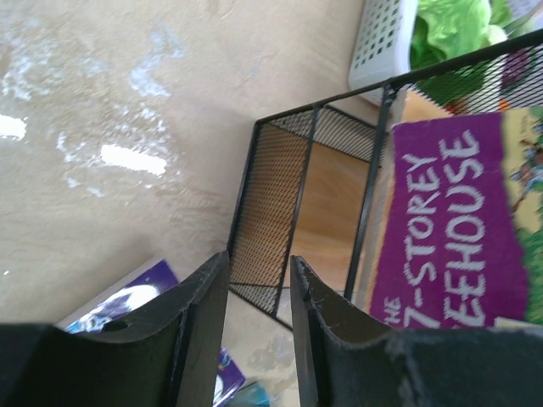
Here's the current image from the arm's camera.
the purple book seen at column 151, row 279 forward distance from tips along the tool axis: 0.041 metres
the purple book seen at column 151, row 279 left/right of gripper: left
